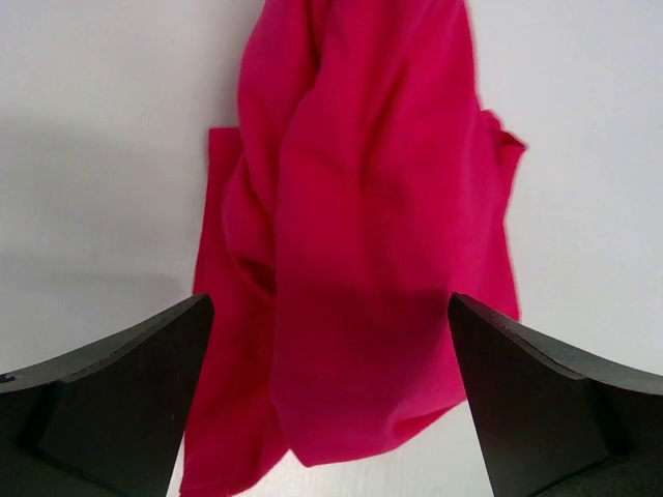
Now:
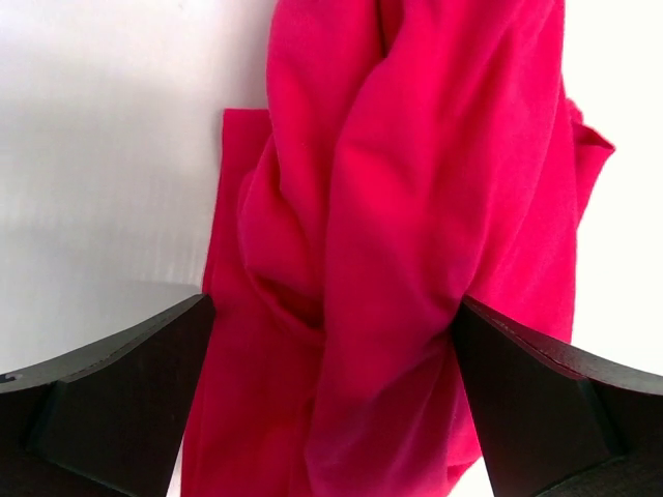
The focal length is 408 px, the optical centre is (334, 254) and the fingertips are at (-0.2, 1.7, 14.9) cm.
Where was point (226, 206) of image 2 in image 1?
[213, 206]
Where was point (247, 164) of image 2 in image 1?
[228, 171]
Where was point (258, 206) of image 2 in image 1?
[236, 204]
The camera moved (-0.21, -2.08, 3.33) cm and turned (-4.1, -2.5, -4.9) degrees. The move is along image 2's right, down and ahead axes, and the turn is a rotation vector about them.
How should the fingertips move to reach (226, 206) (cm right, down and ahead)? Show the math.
In image 1: (213, 206)
Lens distortion: small
With the camera's turn undone = (213, 206) rotated by (4.1, 2.5, 4.9) degrees = (237, 167)
Disparity in y = 167 − 206 = -39 px
Pixels from centre = 167 − 254 = -87 px
Depth = (focal length × move down − pixels from centre × move ahead) ÷ disparity = (408 × (-2.08) − (-87) × 3.33) ÷ (-39) = (-848.64 − (-289.71)) ÷ (-39) = -558.93 ÷ (-39) = 14.3 cm
Right of the camera = (x − centre x) × depth ÷ focal length = (226 − 334) × 14.3 ÷ 408 = -3.8 cm
Down from the camera = (y − centre y) × depth ÷ focal length = (206 − 254) × 14.3 ÷ 408 = -1.7 cm
Offset = (right, down, depth) − fingertips = (-3.8, -1.7, 14.3) − (-0.2, 1.7, 14.9) = (-3.6, -3.4, -0.6) cm
Would closing now pinch that exact spot? no
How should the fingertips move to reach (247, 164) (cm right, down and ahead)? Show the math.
In image 1: (228, 171)
Lens distortion: small
With the camera's turn undone = (228, 171) rotated by (4.1, 2.5, 4.9) degrees = (254, 133)
Disparity in y = 133 − 164 = -31 px
Pixels from centre = 133 − 254 = -121 px
Depth = (focal length × move down − pixels from centre × move ahead) ÷ disparity = (408 × (-2.08) − (-121) × 3.33) ÷ (-31) = (-848.64 − (-402.93)) ÷ (-31) = -445.71 ÷ (-31) = 14.4 cm
Right of the camera = (x − centre x) × depth ÷ focal length = (247 − 334) × 14.4 ÷ 408 = -3.1 cm
Down from the camera = (y − centre y) × depth ÷ focal length = (164 − 254) × 14.4 ÷ 408 = -3.2 cm
Offset = (right, down, depth) − fingertips = (-3.1, -3.2, 14.4) − (-0.2, 1.7, 14.9) = (-2.9, -4.9, -0.5) cm
Would closing now pinch that exact spot? no
